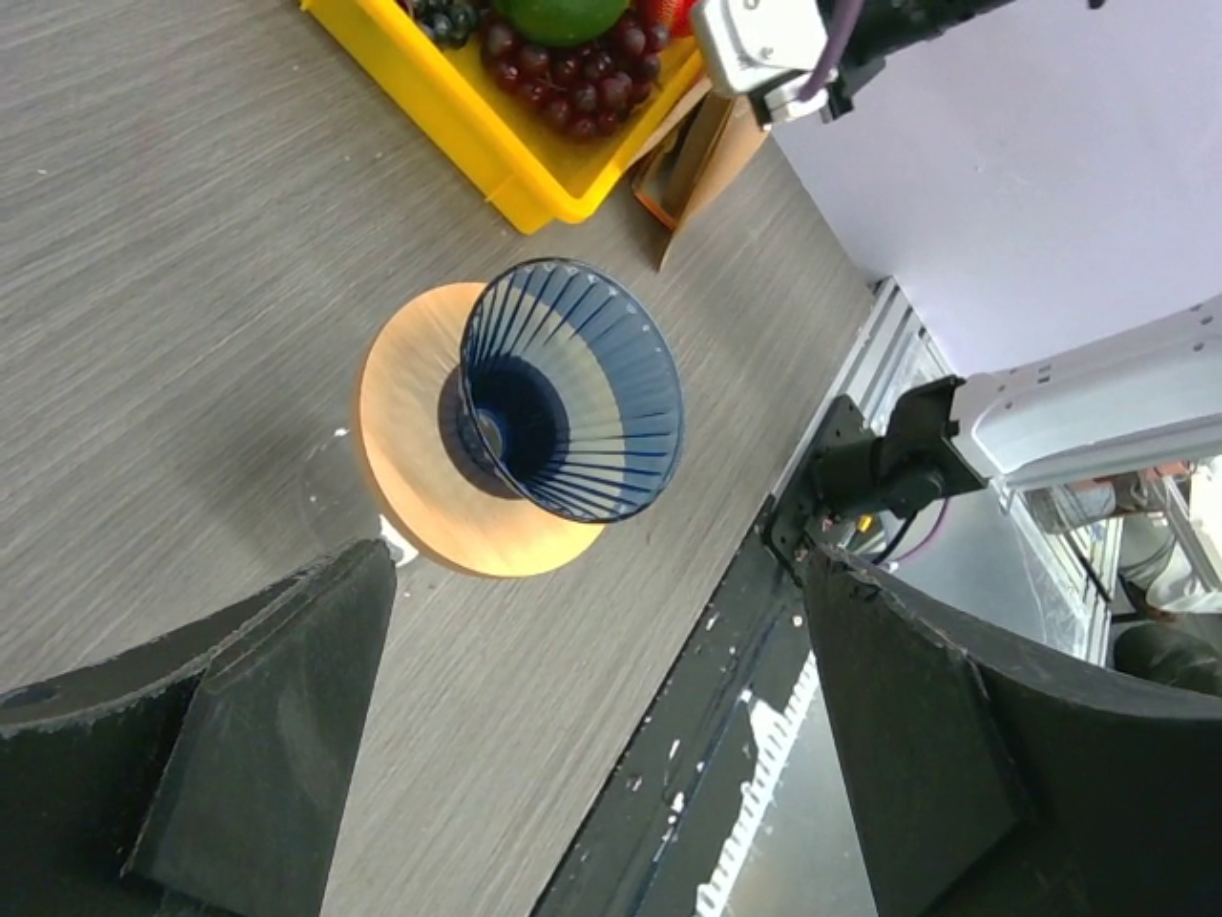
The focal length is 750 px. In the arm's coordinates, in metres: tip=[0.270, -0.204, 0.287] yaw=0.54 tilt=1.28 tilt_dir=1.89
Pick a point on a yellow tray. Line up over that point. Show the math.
Yellow tray: at (541, 176)
Where the gripper would land: (258, 647)
Offset right in the picture ≈ 0.107 m
Offset up in the picture ≈ 0.279 m
Picture right, in the arm's axes = (cos(yaw), sin(yaw)) = (cos(0.54), sin(0.54)) = (0.858, 0.514)
Picture up, in the arm's axes = (-sin(yaw), cos(yaw)) = (-0.514, 0.858)
Move = offset right × picture right + offset up × picture up = 0.107 × (0.858, 0.514) + 0.279 × (-0.514, 0.858) = (-0.052, 0.294) m
Goal = tip + move = (0.270, -0.204) + (-0.052, 0.294) = (0.218, 0.090) m
Distance to move = √((-0.052)² + 0.294²) = 0.299 m
Lined up already (within 0.02 m)? 0.299 ≥ 0.02, so no
